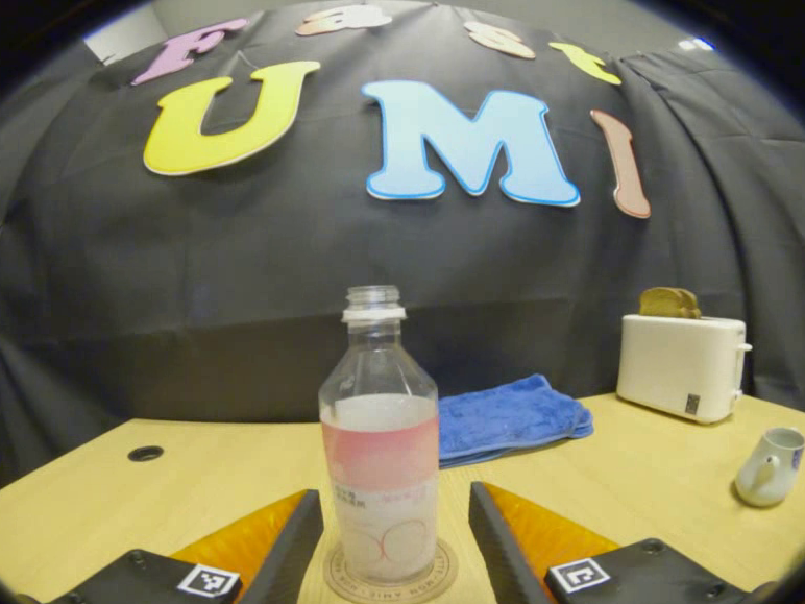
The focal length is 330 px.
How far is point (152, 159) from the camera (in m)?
0.410
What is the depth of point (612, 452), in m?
0.332
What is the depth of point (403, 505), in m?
0.159
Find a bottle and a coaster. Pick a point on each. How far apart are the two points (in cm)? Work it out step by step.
Bottle: at (377, 392), depth ≈ 15.2 cm
Coaster: at (377, 596), depth ≈ 16.7 cm
Offset across the image ≈ 16.8 cm
Depth offset = 16.7 − 15.2 = 1.5 cm
Straight-line distance = √(offset across the image² + depth offset²) = √(16.8² + 1.5²) = 16.9 cm
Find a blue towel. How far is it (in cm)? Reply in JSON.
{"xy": [516, 416], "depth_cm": 42.5}
